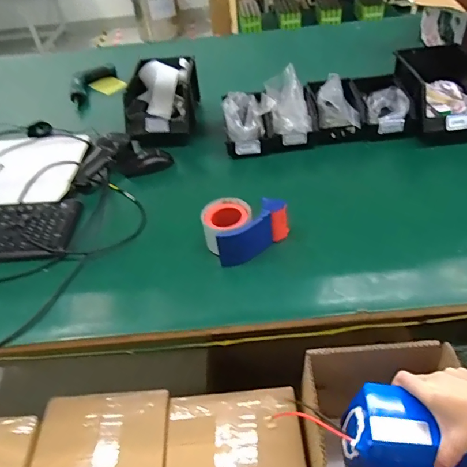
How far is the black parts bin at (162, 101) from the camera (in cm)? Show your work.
Edges: (162, 58), (162, 146)
Physical size ~ 22.5 cm
Size in the image = 146 - 58 = 88 px
Focal length ~ 410 px
Distance = focal length * physical size / size in the image = 410 * 22.5 / 88 = 104.8 cm
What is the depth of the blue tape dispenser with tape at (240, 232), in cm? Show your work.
Edges: (203, 228), (289, 228)
Physical size ~ 15.3 cm
Size in the image = 289 - 203 = 86 px
Distance = focal length * physical size / size in the image = 410 * 15.3 / 86 = 72.9 cm
